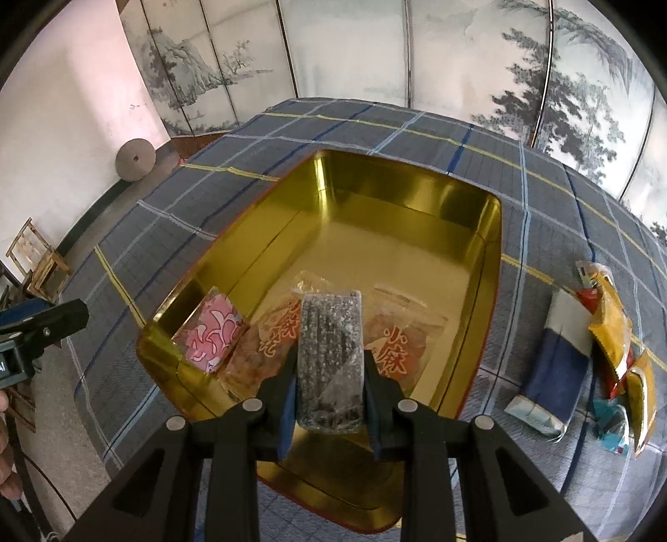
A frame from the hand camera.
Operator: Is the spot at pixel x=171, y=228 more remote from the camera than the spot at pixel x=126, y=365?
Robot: yes
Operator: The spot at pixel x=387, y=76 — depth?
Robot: 708 mm
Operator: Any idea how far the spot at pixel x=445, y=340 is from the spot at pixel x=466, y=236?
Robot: 106 mm
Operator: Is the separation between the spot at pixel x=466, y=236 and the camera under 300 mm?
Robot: yes
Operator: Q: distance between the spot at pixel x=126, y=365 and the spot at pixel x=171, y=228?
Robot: 176 mm
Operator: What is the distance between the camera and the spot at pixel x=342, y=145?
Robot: 326 mm
